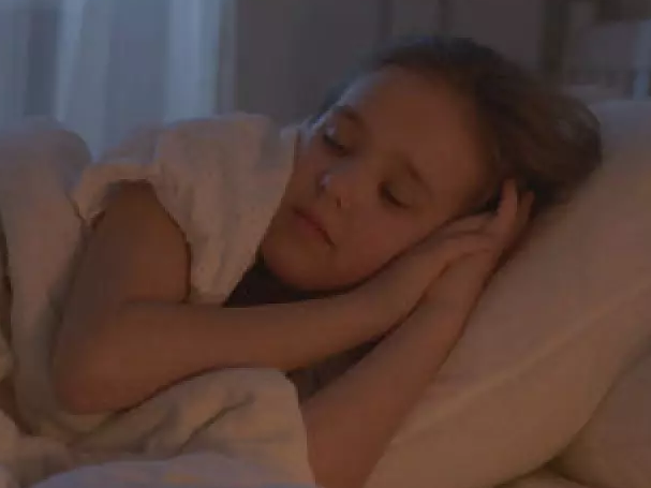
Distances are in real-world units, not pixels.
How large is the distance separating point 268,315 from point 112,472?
249 millimetres

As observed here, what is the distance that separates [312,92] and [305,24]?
0.34 feet

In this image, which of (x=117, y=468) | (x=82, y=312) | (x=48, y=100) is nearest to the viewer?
(x=117, y=468)

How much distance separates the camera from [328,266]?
1.13m

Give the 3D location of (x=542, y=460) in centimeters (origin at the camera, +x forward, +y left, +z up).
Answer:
(111, -17, -17)

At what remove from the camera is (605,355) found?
1.09 meters

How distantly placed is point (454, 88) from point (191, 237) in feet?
0.90

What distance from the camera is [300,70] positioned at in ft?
6.95

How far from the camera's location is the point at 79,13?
1993 millimetres

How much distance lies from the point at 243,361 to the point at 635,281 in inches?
12.5

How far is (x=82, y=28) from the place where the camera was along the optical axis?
1981 mm

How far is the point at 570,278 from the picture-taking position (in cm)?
110

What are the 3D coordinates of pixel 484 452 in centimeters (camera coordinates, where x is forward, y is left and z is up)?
(108, -12, -16)

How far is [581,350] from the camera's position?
1084 mm

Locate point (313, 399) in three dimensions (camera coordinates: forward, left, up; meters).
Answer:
(1.05, 0.01, -0.12)

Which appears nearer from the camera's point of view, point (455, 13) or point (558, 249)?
point (558, 249)

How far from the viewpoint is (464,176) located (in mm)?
1169

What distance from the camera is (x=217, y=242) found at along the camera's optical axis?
1066 millimetres

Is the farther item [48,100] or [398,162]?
[48,100]

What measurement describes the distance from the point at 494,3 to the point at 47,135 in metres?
1.14

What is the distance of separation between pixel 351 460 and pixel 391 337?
113 mm

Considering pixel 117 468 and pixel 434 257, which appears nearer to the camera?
pixel 117 468

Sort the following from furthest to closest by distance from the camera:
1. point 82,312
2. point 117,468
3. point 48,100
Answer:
point 48,100, point 82,312, point 117,468
